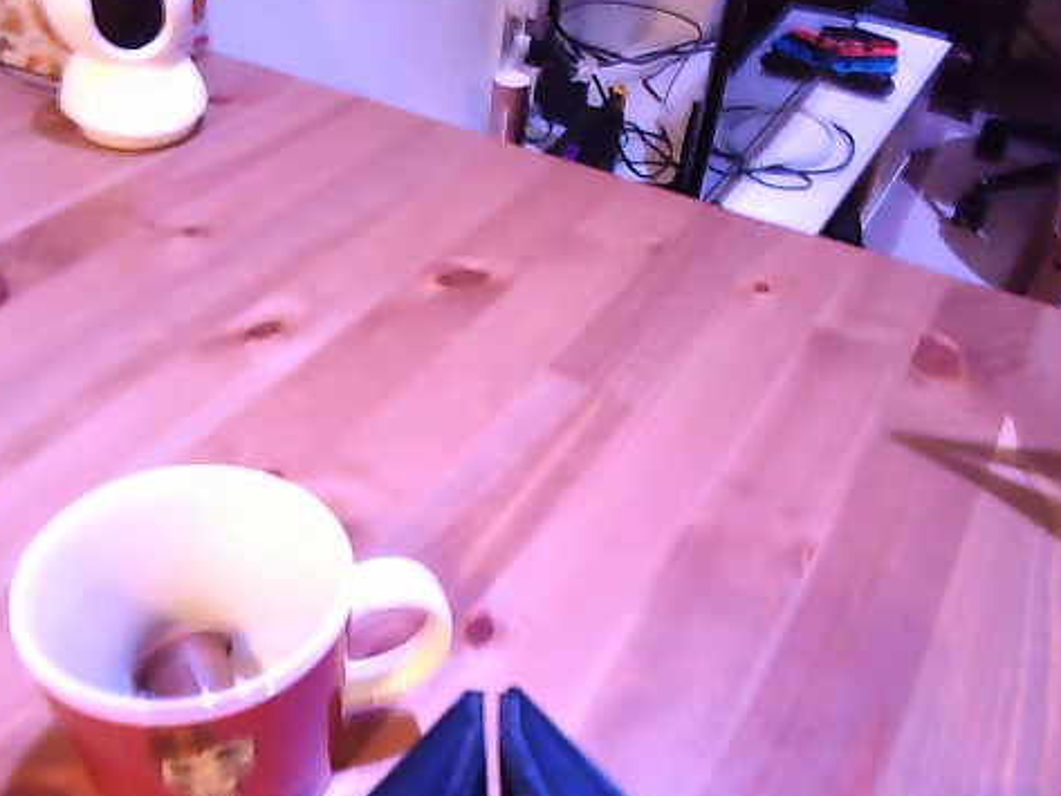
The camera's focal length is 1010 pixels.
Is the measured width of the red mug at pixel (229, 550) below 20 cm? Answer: Yes
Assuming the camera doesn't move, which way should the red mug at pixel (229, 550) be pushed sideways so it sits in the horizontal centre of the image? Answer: Right
